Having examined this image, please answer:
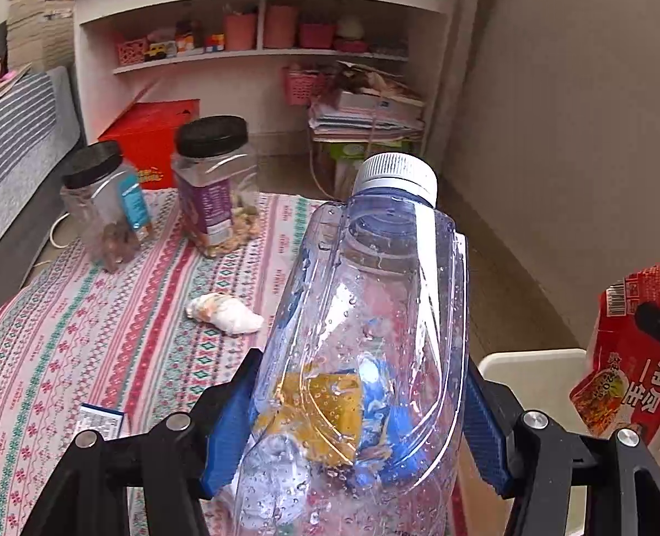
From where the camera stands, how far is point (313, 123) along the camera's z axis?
0.885 metres

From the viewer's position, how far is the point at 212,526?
0.682 ft

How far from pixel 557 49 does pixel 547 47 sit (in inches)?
1.30

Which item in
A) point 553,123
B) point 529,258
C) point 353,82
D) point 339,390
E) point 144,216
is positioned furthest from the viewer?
point 353,82

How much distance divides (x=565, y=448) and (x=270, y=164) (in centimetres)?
128.1

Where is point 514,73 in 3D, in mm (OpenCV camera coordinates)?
(467, -509, 677)

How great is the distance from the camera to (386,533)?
65 mm

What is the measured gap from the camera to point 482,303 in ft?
2.553

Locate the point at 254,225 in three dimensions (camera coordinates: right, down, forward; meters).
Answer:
(-0.108, -0.061, 0.473)

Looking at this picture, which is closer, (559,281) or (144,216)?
(144,216)

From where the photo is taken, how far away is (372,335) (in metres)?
0.085

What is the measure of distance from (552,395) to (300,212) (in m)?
0.478

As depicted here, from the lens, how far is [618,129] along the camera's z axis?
0.430m

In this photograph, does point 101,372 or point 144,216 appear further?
point 144,216

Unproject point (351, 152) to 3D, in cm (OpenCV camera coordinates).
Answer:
(5.8, -33.0, 93.5)

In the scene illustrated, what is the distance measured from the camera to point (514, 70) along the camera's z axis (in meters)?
0.676

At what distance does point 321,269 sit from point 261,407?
0.042 m

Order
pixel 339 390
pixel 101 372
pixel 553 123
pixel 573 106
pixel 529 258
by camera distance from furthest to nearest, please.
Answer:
pixel 529 258 → pixel 553 123 → pixel 573 106 → pixel 101 372 → pixel 339 390

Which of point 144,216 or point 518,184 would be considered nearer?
point 144,216

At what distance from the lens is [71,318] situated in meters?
0.349

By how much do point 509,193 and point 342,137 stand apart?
0.478 meters

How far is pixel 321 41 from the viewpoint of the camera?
3.012 feet

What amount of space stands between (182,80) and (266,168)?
0.477 meters
